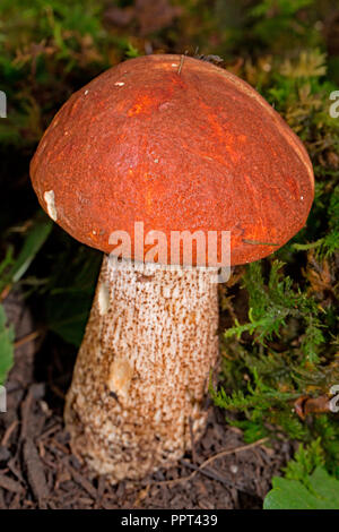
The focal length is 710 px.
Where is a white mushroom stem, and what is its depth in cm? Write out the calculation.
Location: (142, 368)
Endpoints: (113, 481), (167, 268)
Size in the image = √((167 − 113)² + (481 − 268)²) = 220 px
Real size ≈ 8.0 cm
Depth = focal length × real size / size in the image = 710 × 8.0 / 220 = 25.8 cm
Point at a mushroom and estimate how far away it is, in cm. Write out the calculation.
Location: (163, 191)
Endpoints: (125, 477), (190, 59)
Size in the image = √((190 − 125)² + (477 − 59)²) = 423 px
Real size ≈ 13.2 cm
Depth = focal length × real size / size in the image = 710 × 13.2 / 423 = 22.2 cm
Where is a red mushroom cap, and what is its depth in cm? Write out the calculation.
Location: (173, 160)
Endpoints: (40, 144), (311, 176)
Size in the image = √((311 − 40)² + (176 − 144)²) = 273 px
Real size ≈ 8.3 cm
Depth = focal length × real size / size in the image = 710 × 8.3 / 273 = 21.6 cm
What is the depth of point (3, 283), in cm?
34.4
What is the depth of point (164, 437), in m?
0.271
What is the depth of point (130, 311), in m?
0.248
